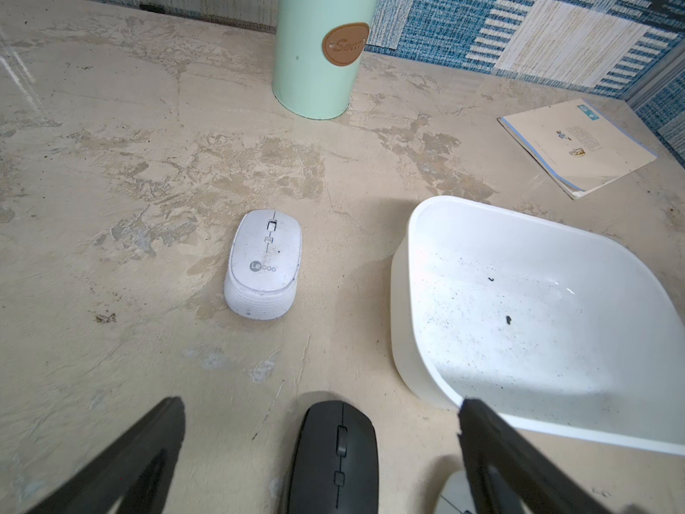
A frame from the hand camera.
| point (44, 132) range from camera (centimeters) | 25.4 |
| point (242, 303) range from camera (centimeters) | 21.2 |
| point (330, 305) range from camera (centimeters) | 25.2 |
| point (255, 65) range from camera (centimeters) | 38.4 |
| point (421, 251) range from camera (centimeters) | 29.6 |
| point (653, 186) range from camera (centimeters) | 48.9 |
